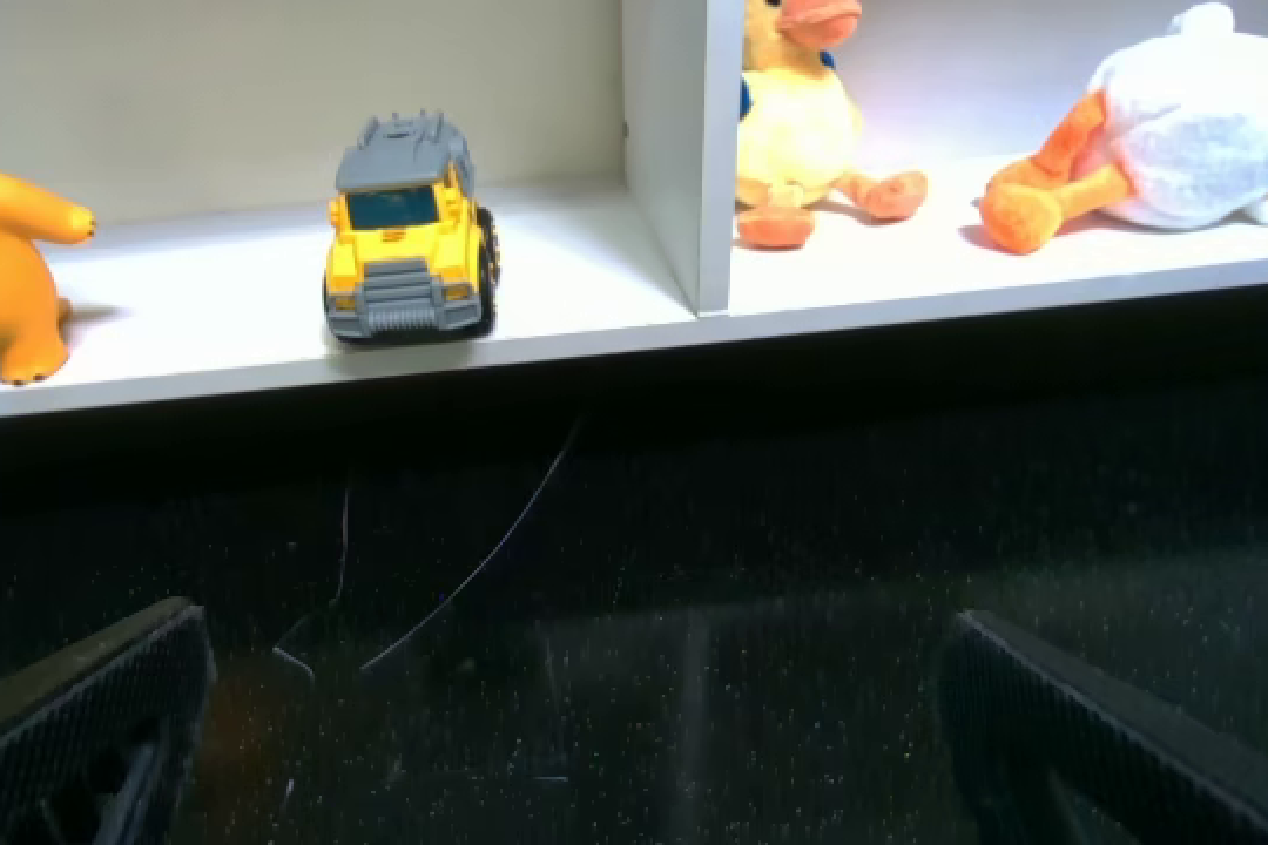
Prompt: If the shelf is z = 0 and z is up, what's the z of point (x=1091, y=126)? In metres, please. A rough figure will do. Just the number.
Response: 0.04

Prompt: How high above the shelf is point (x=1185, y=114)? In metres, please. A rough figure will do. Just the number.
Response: 0.05

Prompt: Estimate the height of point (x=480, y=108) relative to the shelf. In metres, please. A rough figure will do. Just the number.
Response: 0.04

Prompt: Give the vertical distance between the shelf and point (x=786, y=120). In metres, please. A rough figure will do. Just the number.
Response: 0.05

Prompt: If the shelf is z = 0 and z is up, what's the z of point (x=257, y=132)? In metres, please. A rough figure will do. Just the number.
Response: 0.04

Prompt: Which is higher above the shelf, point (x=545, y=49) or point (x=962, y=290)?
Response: point (x=545, y=49)

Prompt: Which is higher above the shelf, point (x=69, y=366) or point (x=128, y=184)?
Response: point (x=128, y=184)

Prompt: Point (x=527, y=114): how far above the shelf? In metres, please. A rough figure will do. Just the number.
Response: 0.04

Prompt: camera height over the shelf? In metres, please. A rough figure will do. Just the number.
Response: 0.14

